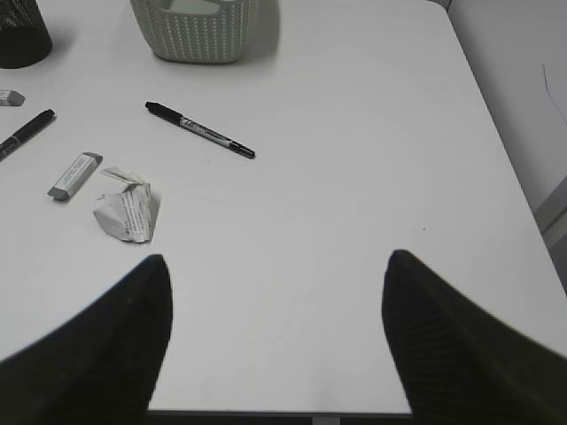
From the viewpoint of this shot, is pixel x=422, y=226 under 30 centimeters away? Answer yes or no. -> No
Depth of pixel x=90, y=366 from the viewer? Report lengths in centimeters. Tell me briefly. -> The scene depth at pixel x=90, y=366 is 7.2 centimeters.
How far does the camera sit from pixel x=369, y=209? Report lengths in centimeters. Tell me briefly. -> The picture puts pixel x=369, y=209 at a depth of 41.9 centimeters.
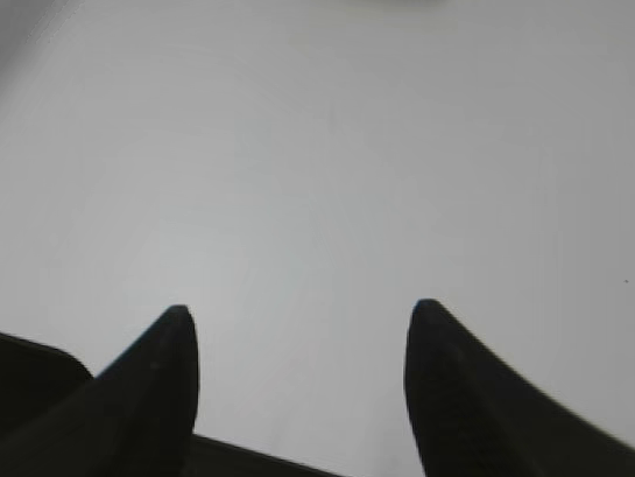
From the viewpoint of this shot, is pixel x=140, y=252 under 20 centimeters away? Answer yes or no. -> No
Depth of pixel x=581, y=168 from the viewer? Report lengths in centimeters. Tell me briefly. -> The scene depth at pixel x=581, y=168 is 40.8 centimeters.
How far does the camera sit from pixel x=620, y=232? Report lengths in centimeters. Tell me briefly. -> The picture puts pixel x=620, y=232 at a depth of 38.5 centimeters.
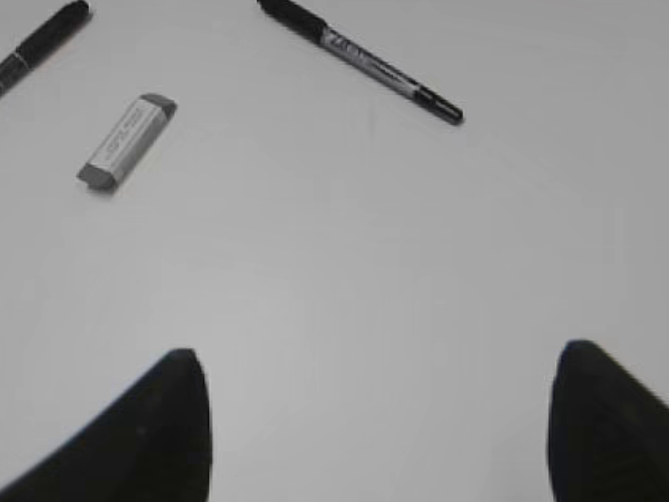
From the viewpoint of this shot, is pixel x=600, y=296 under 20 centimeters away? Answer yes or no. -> No
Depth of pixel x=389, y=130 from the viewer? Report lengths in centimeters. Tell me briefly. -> The scene depth at pixel x=389, y=130 is 40.6 centimeters.
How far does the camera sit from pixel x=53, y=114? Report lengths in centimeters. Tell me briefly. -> The picture puts pixel x=53, y=114 at a depth of 42.4 centimeters.
